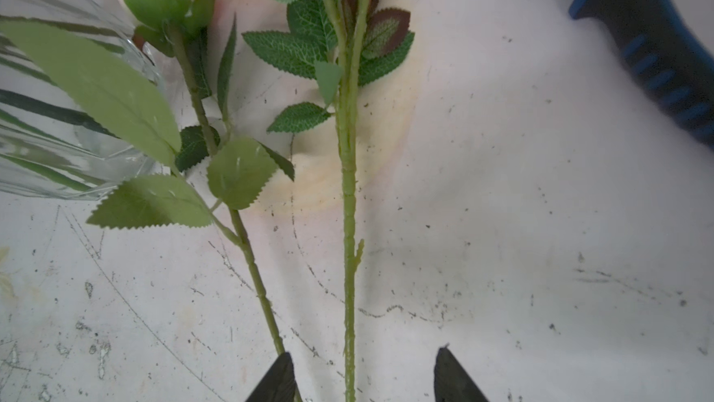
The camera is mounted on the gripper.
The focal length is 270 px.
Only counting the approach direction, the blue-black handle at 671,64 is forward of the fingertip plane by 4.6 centimeters.
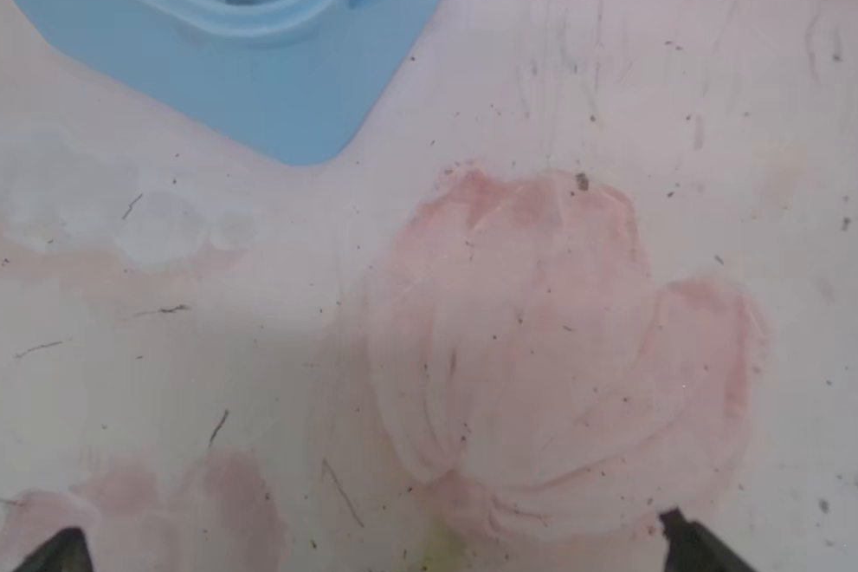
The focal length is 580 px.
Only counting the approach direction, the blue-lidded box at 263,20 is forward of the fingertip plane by 7.9 centimeters.
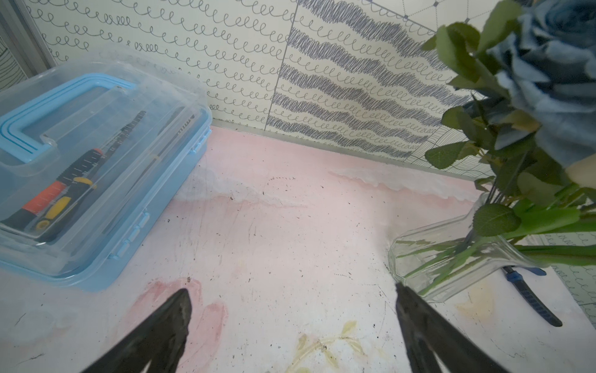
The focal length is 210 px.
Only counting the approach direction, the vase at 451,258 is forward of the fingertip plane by 15.8 centimeters.
